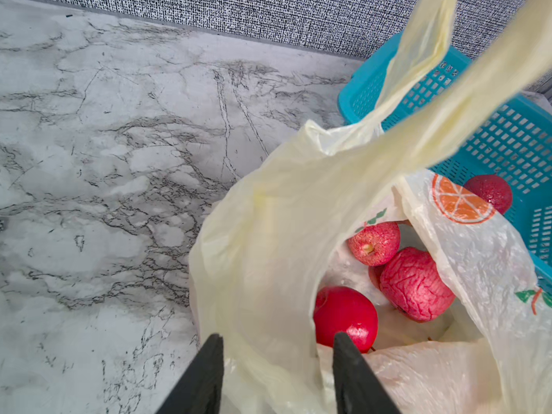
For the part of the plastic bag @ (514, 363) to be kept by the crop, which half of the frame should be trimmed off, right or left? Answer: Left.
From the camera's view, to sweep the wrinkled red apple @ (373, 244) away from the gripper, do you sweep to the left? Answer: No.
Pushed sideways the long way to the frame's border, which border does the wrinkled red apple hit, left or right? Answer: Left.
